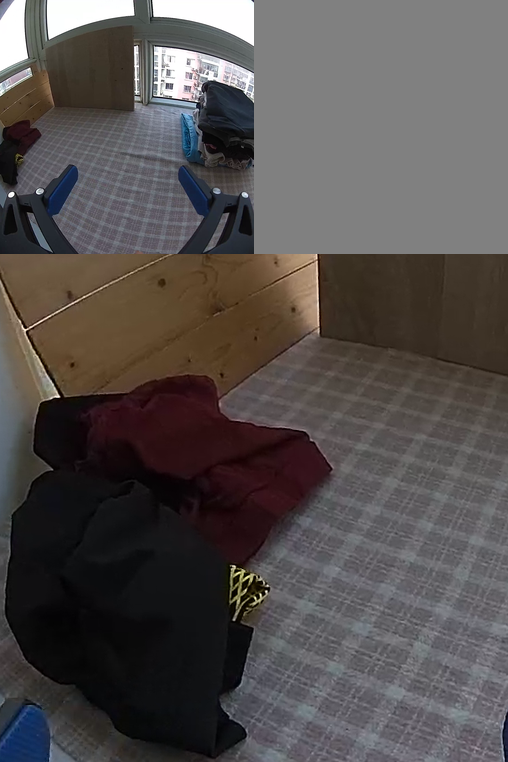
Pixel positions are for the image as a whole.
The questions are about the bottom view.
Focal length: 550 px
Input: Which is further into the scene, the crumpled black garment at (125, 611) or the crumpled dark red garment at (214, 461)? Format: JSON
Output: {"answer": "crumpled dark red garment"}
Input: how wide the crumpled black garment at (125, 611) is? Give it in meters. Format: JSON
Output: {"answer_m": 0.14}
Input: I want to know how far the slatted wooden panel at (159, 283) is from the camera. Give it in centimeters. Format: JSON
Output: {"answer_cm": 55}
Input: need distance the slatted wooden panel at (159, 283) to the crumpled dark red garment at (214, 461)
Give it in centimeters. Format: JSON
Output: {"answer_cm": 23}
